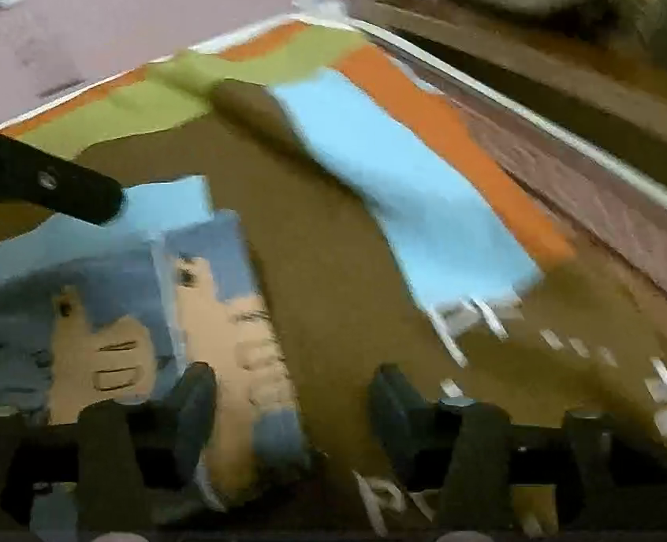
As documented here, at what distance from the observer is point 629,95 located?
11.27 inches

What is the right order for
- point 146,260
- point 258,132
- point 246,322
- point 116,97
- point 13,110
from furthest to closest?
point 13,110 → point 116,97 → point 258,132 → point 146,260 → point 246,322

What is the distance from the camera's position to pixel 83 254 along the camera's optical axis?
0.260m

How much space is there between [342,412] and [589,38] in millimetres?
297

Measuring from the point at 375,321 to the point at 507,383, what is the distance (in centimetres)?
5.5

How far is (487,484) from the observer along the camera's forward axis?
2.78 inches

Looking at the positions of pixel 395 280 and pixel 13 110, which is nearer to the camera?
pixel 395 280

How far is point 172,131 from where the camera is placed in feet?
1.097

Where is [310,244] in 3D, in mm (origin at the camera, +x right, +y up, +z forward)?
(-10, 11, 244)

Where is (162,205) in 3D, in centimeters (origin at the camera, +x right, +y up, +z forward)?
(-8.4, 3.2, 27.6)

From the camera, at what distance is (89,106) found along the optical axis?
1.298 feet

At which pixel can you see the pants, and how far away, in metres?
(146, 315), 0.219 metres

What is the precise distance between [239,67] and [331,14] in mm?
240

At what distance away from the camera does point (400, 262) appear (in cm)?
22.8

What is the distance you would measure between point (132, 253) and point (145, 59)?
0.331 m

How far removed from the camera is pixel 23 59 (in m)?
0.448

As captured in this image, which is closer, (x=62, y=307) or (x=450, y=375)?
(x=450, y=375)

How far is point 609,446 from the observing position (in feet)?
0.259
